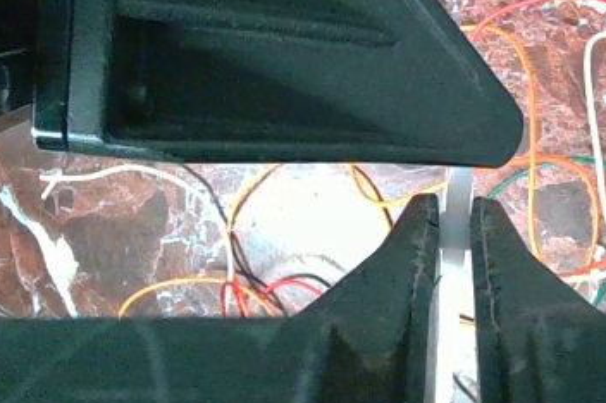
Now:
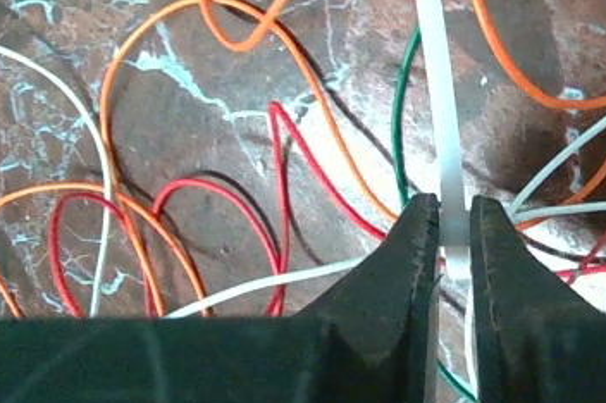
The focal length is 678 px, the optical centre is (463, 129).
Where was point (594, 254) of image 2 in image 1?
hidden
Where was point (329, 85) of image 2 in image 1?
hidden
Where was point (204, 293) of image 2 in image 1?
hidden
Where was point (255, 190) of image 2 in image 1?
hidden
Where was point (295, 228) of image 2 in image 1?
hidden
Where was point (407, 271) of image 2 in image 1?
on the gripper
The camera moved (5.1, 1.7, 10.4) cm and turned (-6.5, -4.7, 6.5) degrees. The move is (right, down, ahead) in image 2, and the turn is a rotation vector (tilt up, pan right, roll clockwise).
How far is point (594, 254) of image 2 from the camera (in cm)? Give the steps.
Match in image 1: hidden, so can't triangulate
Depth ≈ 16.2 cm
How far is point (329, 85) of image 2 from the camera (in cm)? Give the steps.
Match in image 1: hidden, so can't triangulate
Depth ≈ 17.9 cm
